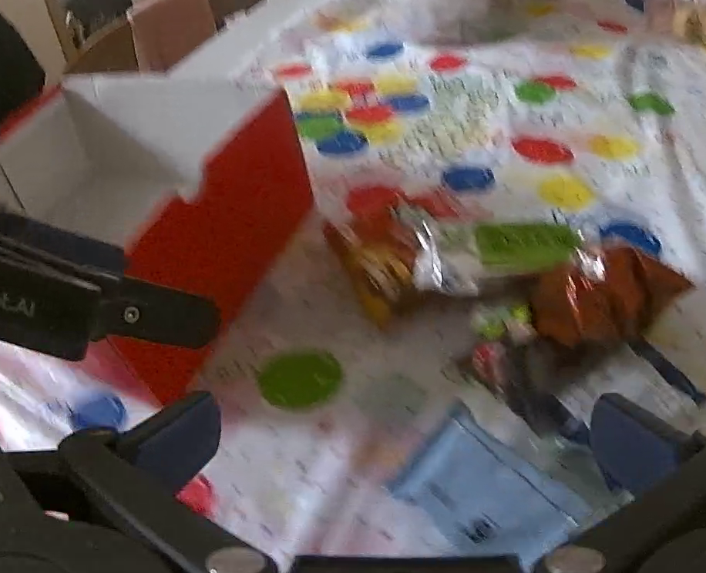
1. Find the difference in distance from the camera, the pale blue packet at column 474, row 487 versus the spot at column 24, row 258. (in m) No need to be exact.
0.13 meters.
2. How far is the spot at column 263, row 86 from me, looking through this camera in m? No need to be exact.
0.39 meters.
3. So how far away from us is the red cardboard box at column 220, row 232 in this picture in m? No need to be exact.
0.35 meters.
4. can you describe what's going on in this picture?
a table is covered with a white cloth printed with colourful dots, and several shiny packets are lying on it. an open red box with a pale inside sits on the left. black gripper parts show along the bottom and left edges, and the image is a bit blurry.
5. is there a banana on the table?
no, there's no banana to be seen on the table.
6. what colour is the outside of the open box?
the outside of the box is red.
